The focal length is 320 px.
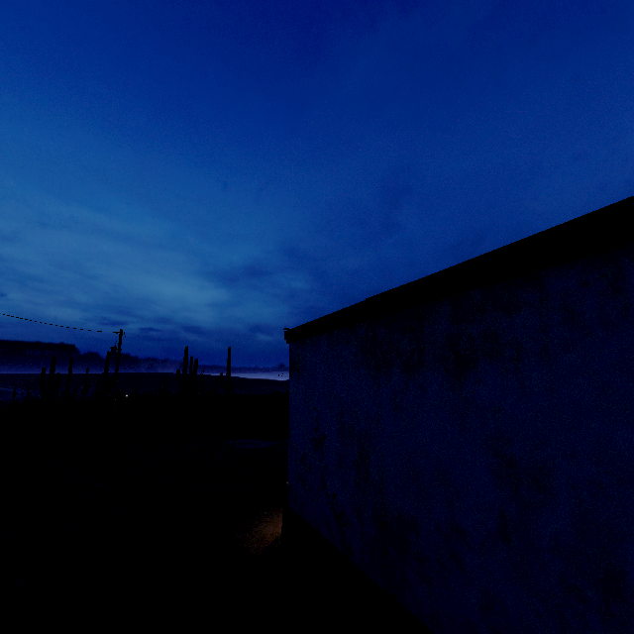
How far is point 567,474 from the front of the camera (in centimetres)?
217

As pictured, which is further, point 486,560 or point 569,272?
point 486,560

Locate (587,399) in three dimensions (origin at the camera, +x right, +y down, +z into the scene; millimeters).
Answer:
(1795, 548, 2100)

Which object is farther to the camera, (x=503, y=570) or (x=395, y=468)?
(x=395, y=468)

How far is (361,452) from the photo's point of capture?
4.24 metres

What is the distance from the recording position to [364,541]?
4.04 m

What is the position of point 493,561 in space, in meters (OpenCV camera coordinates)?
(1.43, 1.97, 2.56)

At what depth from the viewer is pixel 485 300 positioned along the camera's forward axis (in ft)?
9.22

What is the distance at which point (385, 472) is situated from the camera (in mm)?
3781

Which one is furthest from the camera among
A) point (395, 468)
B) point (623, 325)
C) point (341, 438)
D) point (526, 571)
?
point (341, 438)

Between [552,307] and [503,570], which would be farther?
[503,570]

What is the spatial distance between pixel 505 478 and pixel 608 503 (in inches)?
25.8

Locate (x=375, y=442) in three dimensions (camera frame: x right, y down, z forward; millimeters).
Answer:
(742, 1577, 3988)

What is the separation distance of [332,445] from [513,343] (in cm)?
324

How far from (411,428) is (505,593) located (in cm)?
144

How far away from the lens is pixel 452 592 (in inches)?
113

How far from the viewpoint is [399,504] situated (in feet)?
11.6

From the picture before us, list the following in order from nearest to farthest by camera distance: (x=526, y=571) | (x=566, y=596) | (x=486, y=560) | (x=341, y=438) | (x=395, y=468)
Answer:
(x=566, y=596) < (x=526, y=571) < (x=486, y=560) < (x=395, y=468) < (x=341, y=438)

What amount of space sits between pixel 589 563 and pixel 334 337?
3.65 m

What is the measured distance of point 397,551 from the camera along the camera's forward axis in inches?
138

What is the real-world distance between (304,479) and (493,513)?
371 cm

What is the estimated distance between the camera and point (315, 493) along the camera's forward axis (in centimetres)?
525

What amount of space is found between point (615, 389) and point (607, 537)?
91 cm
